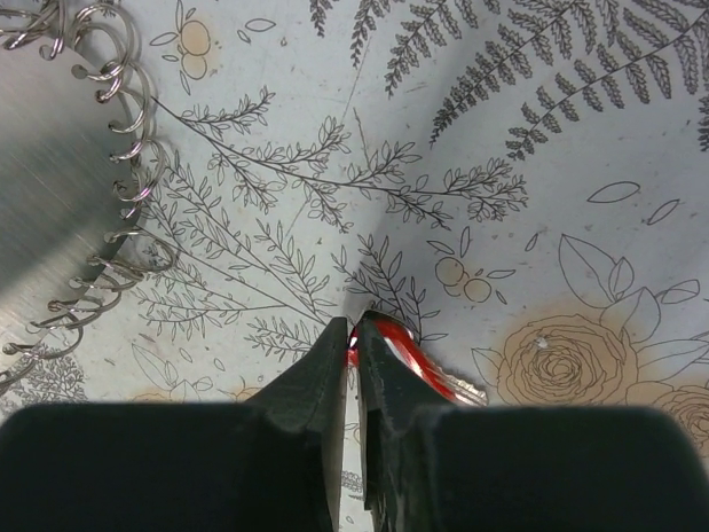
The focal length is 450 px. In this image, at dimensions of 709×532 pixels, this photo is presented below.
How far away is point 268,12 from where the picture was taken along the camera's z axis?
0.417 ft

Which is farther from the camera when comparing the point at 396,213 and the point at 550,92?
the point at 396,213

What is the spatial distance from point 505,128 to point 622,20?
0.114 feet

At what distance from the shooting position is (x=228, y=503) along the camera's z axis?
0.098 ft

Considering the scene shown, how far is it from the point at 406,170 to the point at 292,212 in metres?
0.04

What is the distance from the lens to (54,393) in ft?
0.71

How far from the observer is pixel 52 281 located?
0.15 metres

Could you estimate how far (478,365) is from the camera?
14.9 centimetres

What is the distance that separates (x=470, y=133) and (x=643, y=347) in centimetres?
8.2

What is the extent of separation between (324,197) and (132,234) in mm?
75

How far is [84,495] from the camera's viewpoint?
0.03 m

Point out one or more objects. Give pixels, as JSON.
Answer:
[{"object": "red key", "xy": [403, 350]}]

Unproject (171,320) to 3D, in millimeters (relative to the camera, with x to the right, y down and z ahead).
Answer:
(-74, 22, 179)

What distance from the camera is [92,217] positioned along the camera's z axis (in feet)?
0.50

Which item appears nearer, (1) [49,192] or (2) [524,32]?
(2) [524,32]

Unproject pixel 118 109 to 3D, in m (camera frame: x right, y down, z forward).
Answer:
(-0.080, -0.053, 0.151)

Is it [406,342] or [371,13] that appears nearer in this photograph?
[371,13]

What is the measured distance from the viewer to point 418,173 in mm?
132
